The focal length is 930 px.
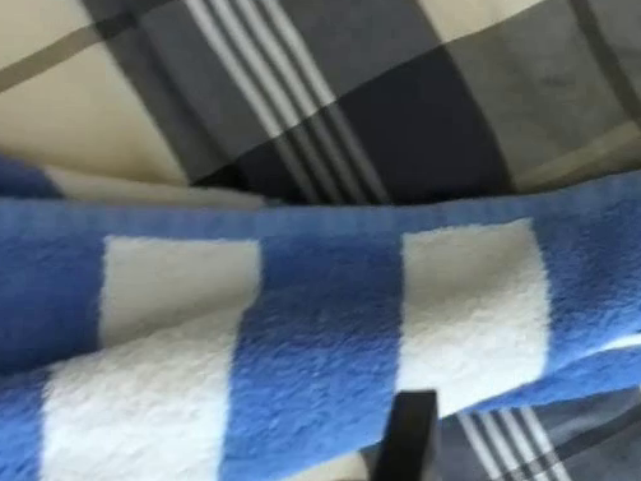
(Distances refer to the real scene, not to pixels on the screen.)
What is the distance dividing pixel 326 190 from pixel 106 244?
0.101m

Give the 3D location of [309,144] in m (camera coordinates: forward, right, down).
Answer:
(0.460, -0.004, -0.045)

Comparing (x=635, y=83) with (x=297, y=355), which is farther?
(x=635, y=83)

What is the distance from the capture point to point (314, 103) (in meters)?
0.459

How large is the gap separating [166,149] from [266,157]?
0.047 metres

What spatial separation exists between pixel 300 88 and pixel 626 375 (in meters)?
0.212

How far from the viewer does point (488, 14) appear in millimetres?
444

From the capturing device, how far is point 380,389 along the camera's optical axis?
1.295 feet

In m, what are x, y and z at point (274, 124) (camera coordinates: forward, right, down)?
(0.463, -0.020, -0.055)

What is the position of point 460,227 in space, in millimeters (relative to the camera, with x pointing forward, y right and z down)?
(432, 65, -6)

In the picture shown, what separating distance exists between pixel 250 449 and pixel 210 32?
19.5cm

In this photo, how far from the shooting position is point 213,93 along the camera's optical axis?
46.7 centimetres

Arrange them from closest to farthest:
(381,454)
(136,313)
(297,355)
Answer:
(381,454), (297,355), (136,313)

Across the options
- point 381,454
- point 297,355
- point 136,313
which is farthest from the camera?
point 136,313

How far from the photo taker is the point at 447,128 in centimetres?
44.9

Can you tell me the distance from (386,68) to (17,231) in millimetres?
179

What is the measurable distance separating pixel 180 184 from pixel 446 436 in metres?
0.185

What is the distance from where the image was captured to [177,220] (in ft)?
1.466

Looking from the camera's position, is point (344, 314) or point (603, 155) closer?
point (344, 314)

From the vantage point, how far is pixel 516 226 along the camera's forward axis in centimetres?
42.7

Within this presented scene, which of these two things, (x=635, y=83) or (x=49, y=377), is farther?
(x=635, y=83)

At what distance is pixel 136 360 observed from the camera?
1.299ft

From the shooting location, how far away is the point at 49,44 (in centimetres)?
47.1
